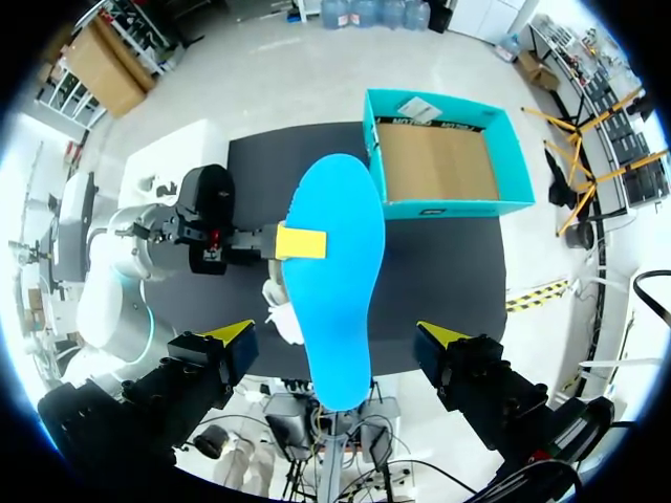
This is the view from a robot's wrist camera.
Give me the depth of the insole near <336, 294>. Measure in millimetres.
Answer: Roughly 182 mm.
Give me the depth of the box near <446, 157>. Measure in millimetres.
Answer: Roughly 539 mm.
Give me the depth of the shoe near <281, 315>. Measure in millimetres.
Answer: Roughly 471 mm.
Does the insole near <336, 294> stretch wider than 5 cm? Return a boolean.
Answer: True
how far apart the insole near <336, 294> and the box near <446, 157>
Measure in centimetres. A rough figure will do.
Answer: Around 56 cm.
